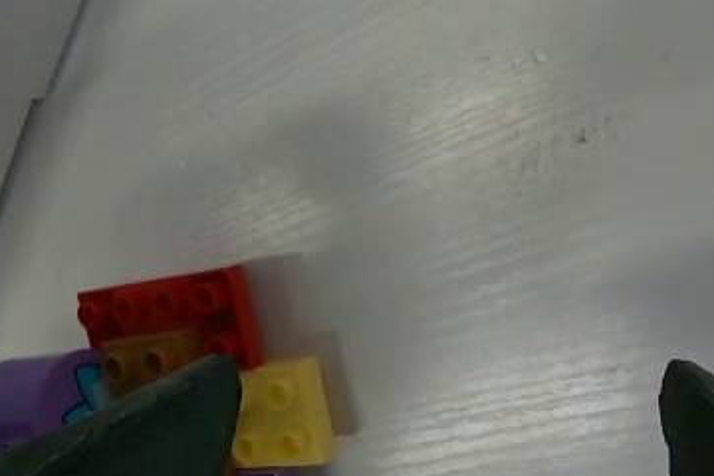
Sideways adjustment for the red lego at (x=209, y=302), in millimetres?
76 millimetres to the left
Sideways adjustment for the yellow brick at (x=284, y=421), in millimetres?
52 millimetres to the left
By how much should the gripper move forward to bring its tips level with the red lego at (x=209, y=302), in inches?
2.6 inches
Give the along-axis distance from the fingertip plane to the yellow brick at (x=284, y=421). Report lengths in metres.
0.035 metres
